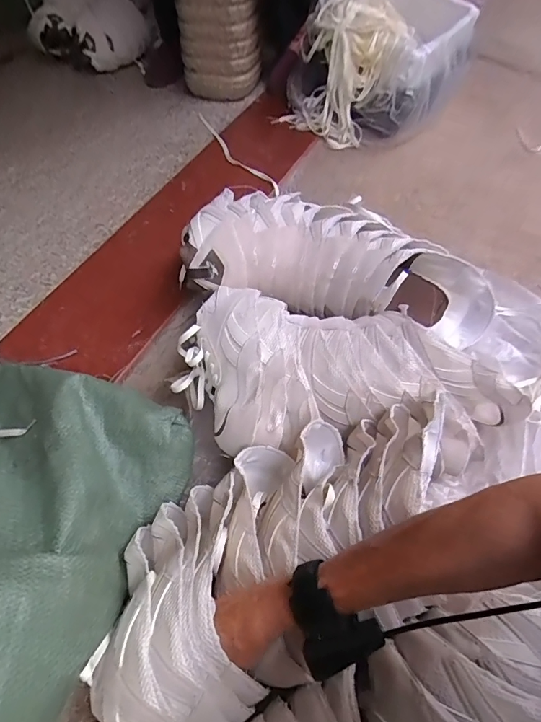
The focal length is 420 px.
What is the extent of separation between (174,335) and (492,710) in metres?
0.583

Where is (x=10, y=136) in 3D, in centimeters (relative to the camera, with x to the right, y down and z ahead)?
(-60.9, -51.5, 103.7)

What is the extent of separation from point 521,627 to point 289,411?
31.1 cm

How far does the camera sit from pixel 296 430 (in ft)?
1.679

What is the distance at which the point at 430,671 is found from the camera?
35.3 cm

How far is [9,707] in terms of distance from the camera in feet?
0.858

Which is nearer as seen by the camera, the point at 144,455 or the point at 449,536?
the point at 449,536

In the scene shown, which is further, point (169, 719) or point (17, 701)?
point (169, 719)

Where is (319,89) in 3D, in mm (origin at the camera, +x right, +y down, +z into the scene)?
(104, -584, 1004)

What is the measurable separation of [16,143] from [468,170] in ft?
3.625

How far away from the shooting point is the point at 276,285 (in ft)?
2.165

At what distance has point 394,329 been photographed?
54.7 cm

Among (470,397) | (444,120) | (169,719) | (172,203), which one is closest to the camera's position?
(169,719)

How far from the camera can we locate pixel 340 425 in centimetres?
53.1

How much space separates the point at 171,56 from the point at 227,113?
10.05 inches

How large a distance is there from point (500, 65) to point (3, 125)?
4.385 ft

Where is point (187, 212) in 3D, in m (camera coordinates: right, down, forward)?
(-0.156, -0.272, 0.824)

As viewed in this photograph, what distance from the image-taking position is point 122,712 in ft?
0.990

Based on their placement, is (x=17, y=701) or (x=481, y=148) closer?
(x=17, y=701)

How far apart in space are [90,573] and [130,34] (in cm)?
131.8

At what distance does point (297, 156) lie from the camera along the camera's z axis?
95.3cm

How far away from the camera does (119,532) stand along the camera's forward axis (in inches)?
17.87

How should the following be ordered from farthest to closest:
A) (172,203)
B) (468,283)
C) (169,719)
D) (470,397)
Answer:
1. (172,203)
2. (468,283)
3. (470,397)
4. (169,719)
